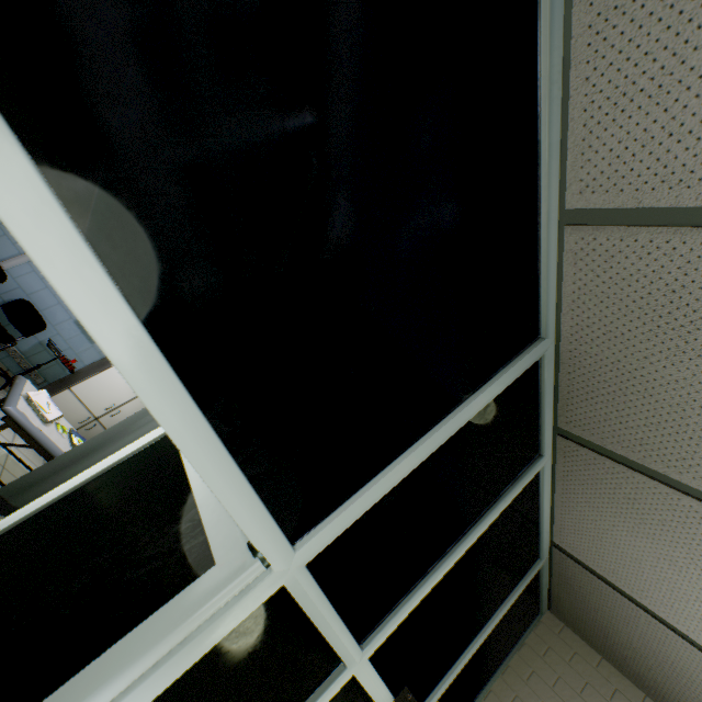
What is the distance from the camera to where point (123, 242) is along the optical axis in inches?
21.8

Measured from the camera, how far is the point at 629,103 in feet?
2.94

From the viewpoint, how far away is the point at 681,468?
1276mm

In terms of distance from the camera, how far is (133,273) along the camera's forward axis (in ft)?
1.88

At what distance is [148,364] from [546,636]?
3382 mm

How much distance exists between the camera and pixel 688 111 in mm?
822

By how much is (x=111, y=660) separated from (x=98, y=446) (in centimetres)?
315

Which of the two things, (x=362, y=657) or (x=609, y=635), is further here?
(x=609, y=635)

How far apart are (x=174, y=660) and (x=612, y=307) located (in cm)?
160

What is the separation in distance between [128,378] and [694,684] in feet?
9.77

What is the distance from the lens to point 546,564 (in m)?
2.34

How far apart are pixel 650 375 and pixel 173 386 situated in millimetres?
1453

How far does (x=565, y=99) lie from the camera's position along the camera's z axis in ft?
3.30

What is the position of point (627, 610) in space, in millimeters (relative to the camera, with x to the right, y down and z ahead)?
(1522, 1425, 1929)

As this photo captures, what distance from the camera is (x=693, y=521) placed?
4.41 feet

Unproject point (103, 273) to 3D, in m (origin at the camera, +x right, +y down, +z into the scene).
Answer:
(-0.37, -0.12, 0.53)

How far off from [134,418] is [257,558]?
3170mm

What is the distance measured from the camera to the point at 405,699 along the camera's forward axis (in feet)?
4.92

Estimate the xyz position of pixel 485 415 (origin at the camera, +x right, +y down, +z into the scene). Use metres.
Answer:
(0.52, 0.25, 1.36)

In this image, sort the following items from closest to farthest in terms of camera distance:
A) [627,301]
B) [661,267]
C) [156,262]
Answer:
[156,262] < [661,267] < [627,301]

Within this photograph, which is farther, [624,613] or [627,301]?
[624,613]

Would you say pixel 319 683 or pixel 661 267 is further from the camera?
pixel 319 683

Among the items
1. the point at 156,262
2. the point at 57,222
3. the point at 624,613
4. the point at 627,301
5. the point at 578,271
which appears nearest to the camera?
the point at 57,222
